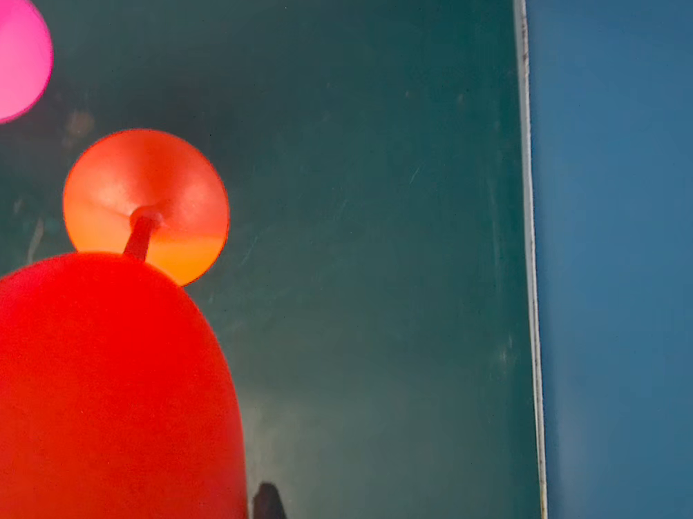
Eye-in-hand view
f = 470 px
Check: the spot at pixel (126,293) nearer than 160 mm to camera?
yes

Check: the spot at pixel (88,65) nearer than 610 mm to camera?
yes

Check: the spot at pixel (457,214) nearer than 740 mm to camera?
yes

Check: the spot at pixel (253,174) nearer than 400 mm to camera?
yes

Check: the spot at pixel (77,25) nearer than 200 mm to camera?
no

